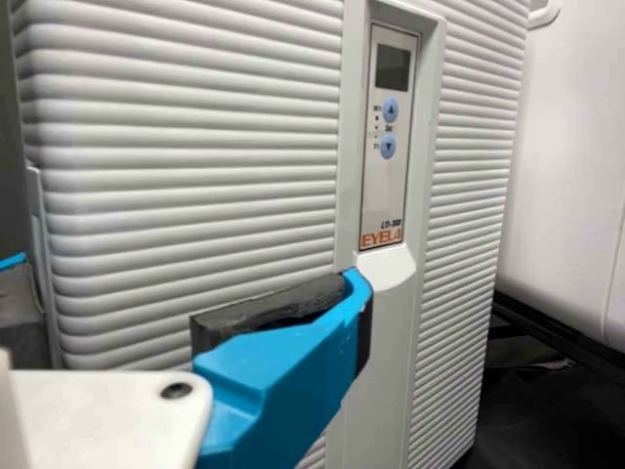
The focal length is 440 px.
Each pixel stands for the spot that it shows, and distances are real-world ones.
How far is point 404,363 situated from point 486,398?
0.769ft

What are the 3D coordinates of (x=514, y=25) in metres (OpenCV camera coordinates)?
(0.135, -0.135, 0.292)

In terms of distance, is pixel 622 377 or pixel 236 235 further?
pixel 622 377

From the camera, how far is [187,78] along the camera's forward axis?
0.522 feet

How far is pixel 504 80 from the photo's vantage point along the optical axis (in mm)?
296

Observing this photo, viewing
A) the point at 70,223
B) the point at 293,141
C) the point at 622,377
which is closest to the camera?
the point at 70,223

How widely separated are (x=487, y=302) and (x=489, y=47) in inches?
7.27

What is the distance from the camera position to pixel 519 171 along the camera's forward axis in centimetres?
35.9

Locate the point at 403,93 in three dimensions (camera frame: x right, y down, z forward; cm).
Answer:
(5.0, -7.3, 23.6)

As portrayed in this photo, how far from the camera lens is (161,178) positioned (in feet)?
0.525

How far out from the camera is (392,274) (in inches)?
9.95

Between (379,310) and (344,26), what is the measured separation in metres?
0.148

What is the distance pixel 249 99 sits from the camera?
176 millimetres

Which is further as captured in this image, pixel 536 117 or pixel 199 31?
pixel 536 117

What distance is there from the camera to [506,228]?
1.221 feet

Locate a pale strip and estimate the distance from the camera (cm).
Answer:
(37, 243), 15.6 cm

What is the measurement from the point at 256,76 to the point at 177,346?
11.2 cm

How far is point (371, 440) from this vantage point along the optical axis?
0.270 meters
